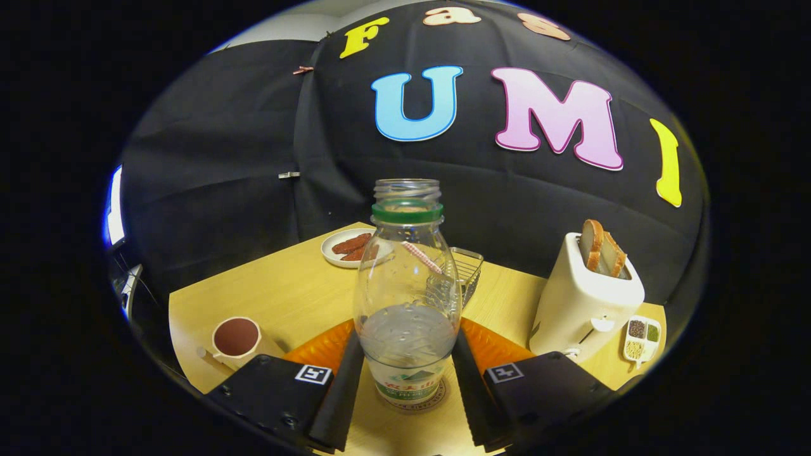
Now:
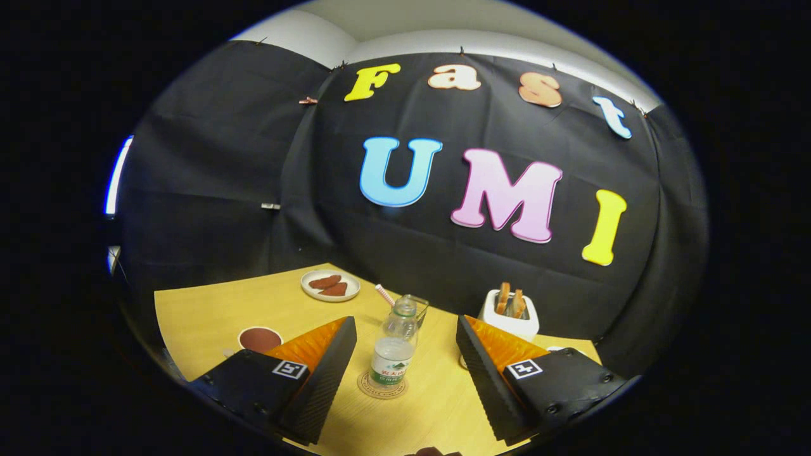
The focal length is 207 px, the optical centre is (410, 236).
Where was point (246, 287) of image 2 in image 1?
[262, 265]
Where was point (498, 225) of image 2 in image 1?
[558, 148]
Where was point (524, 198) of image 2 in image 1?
[581, 117]
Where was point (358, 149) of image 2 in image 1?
[367, 93]
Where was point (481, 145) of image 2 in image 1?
[509, 64]
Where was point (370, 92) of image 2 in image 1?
[365, 44]
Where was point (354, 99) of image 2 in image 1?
[350, 54]
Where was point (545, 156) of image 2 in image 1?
[585, 78]
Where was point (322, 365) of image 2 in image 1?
on the gripper
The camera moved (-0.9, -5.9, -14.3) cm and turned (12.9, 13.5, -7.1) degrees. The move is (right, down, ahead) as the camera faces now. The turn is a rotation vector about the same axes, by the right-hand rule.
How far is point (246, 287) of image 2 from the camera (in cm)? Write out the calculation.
Same point in image 1: (262, 265)
Lens distortion: too large to triangulate
Depth by eye ≈ 46.4 cm
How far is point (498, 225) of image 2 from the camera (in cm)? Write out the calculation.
Same point in image 1: (558, 148)
Lens distortion: too large to triangulate
Depth by eye ≈ 57.9 cm
